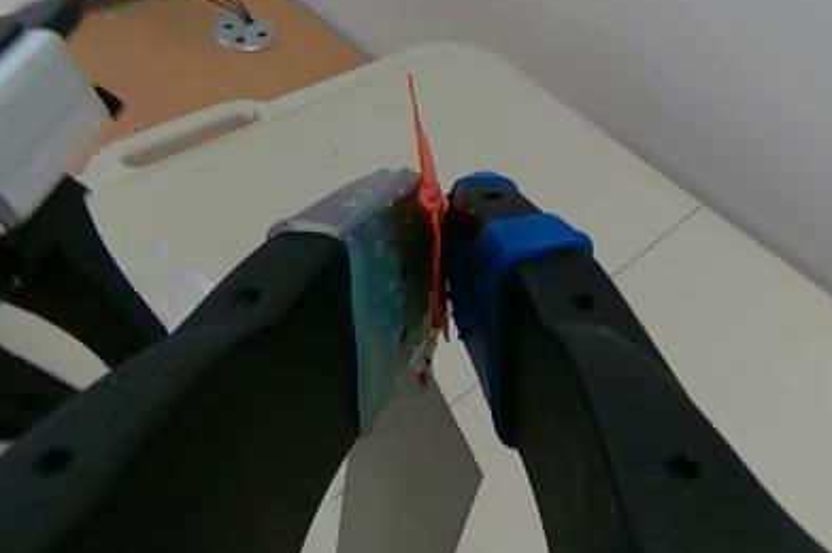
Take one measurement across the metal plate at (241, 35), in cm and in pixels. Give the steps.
Real size ≈ 7.1 cm
Edge pixels: (213, 35), (273, 35)
Apparent size = 273 - 213 = 60 px
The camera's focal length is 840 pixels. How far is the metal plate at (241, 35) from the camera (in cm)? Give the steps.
Depth = focal length · real size / apparent size = 840 · 7.1 / 60 = 99.4 cm
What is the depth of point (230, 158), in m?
0.565
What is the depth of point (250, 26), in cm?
104.6
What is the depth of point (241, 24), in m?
1.046
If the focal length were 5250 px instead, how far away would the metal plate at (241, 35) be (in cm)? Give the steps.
Depth = focal length · real size / apparent size = 5250 · 7.1 / 60 = 621.2 cm
